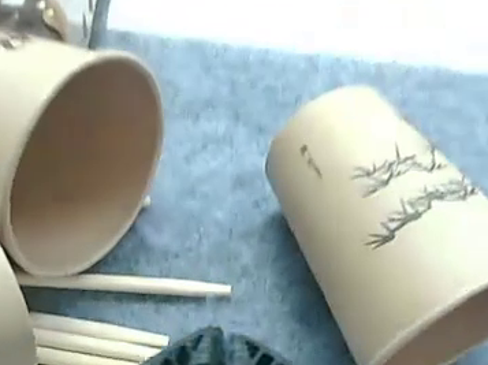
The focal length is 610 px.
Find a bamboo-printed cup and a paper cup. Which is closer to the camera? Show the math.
Bamboo-printed cup: pixel (423, 267), depth ≈ 17.3 cm
Paper cup: pixel (37, 149), depth ≈ 22.8 cm
Comparison: 17.3 < 22.8
Closer to the camera: bamboo-printed cup
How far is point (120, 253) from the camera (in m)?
0.231
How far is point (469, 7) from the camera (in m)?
0.325
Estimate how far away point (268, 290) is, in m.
0.233
